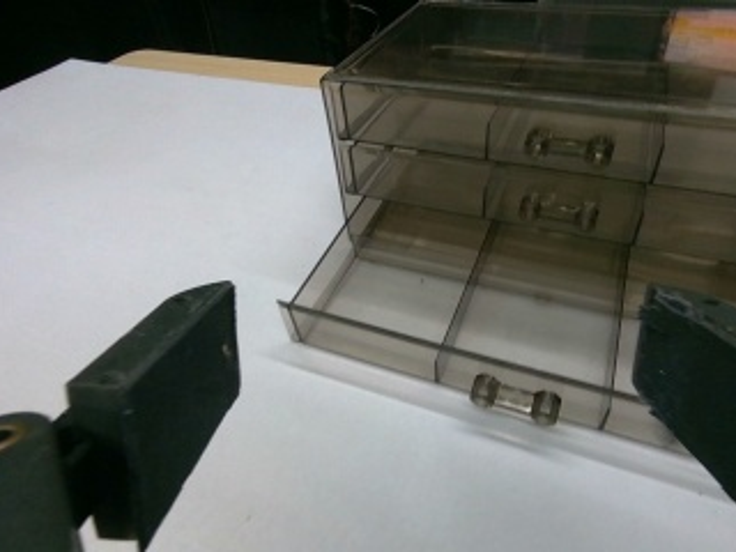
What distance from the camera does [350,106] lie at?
0.244m

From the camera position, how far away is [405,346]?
21.6cm

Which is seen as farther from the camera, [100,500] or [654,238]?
[654,238]

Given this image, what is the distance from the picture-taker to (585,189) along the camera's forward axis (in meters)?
0.220

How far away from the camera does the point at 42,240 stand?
34.7cm

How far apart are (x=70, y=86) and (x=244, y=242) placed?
38.0cm

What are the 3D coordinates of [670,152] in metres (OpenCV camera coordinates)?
(0.123, -0.050, 0.196)

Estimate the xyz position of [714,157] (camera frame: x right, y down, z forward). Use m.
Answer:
(0.138, -0.047, 0.191)

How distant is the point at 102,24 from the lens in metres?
1.319

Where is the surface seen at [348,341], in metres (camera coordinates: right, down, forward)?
(-0.009, 0.031, 0.234)

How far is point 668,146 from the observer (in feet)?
0.641

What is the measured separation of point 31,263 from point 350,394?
9.36 inches

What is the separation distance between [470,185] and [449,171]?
0.012 meters

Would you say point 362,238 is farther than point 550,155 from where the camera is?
Yes

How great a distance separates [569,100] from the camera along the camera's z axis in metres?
0.199

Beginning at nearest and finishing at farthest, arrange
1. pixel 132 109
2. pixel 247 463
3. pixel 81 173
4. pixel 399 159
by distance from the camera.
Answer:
pixel 247 463 < pixel 399 159 < pixel 81 173 < pixel 132 109

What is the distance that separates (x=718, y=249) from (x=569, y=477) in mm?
120

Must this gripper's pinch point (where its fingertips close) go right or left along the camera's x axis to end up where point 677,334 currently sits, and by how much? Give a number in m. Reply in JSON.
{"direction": "right", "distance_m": 0.040}

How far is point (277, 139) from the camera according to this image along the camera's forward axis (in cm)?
41.6

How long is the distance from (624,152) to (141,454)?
8.14 inches

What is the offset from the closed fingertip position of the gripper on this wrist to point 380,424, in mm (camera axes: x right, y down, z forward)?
(-9, 57, 107)

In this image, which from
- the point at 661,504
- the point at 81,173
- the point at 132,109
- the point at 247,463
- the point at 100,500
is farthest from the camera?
the point at 132,109

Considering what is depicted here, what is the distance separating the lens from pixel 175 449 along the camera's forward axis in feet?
0.249

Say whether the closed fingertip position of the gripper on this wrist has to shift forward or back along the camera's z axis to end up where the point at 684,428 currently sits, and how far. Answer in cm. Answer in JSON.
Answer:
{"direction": "back", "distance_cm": 2.8}

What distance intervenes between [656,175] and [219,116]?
0.377 meters

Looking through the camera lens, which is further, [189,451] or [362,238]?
[362,238]

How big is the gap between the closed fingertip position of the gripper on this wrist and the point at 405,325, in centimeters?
14.5
